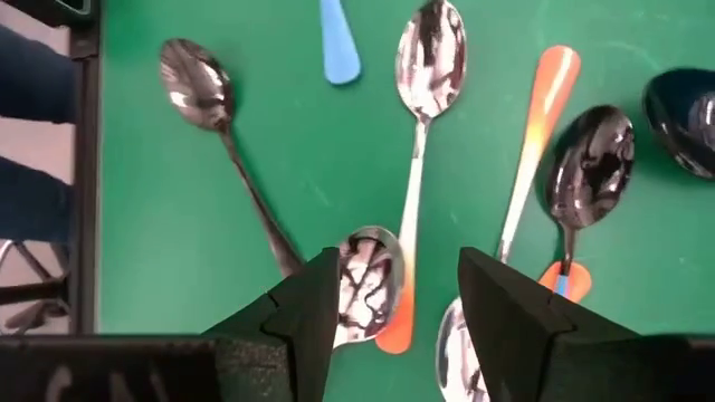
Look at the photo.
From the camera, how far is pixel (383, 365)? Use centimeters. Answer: 18.3
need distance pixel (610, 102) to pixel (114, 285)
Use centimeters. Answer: 29.7
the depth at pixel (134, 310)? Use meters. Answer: 0.222
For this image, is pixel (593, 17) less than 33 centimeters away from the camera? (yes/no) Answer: Yes
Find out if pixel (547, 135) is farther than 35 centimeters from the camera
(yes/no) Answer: No
